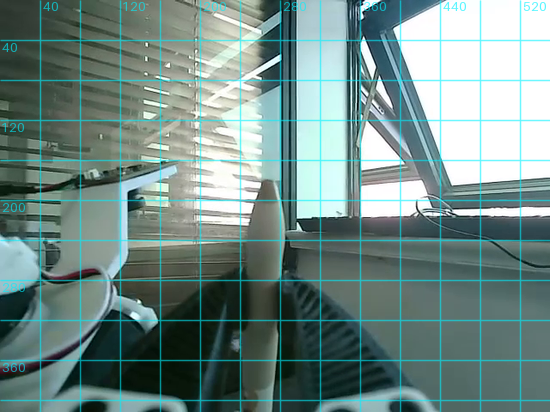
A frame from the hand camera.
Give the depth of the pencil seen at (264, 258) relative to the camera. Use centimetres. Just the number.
11.9
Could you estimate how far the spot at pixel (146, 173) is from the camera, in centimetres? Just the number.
16.5
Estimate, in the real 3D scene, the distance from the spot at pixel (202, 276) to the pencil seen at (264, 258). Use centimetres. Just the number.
58.4
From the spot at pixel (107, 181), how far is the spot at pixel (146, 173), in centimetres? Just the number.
1.6
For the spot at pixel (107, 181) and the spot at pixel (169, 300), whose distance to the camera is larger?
spot at pixel (169, 300)
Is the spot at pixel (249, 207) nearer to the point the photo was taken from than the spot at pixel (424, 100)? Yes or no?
yes
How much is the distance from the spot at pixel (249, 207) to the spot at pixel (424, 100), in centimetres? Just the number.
47.6
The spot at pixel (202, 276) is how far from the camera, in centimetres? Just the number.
67.6
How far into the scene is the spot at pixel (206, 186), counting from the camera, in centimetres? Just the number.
68.6
